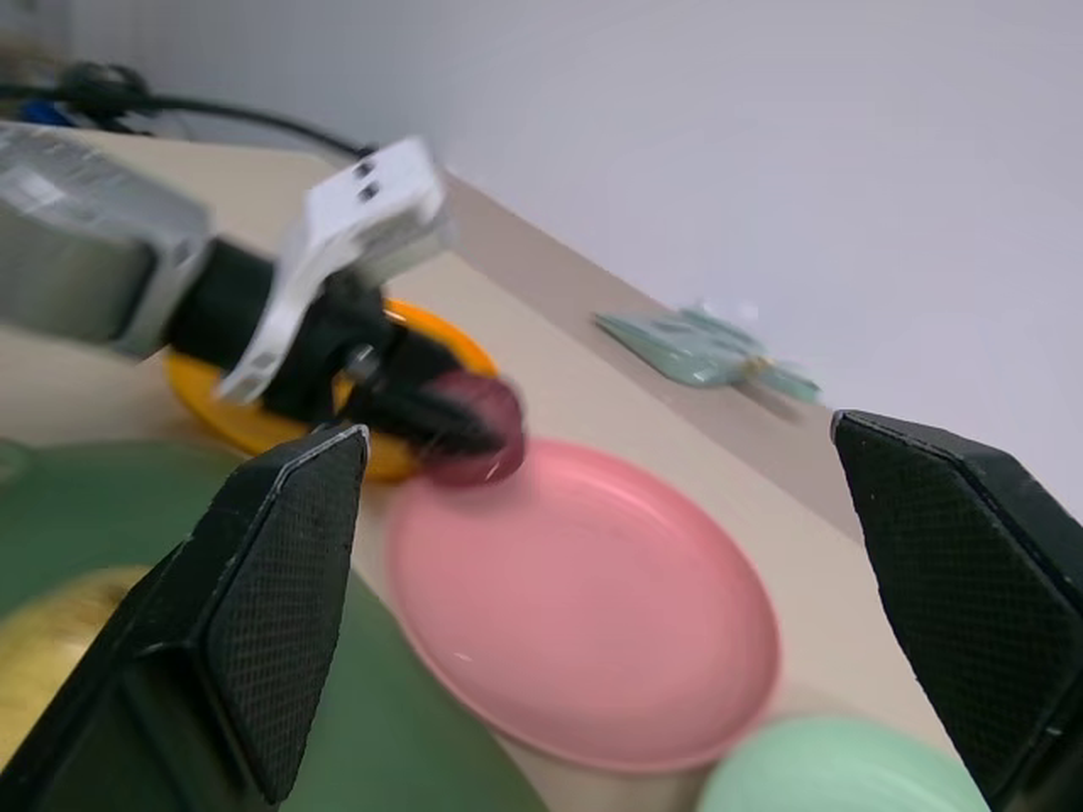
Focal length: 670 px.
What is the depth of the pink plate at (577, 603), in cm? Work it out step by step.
Real size ≈ 18.3 cm
Edges: (393, 511), (766, 697)
Size in pixels = √((766 - 393)² + (697 - 511)²) = 417 px
Depth = focal length × real size / size in pixels = 670 × 18.3 / 417 = 29.4 cm
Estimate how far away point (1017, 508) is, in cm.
6.7
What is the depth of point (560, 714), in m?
0.263
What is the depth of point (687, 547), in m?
0.369
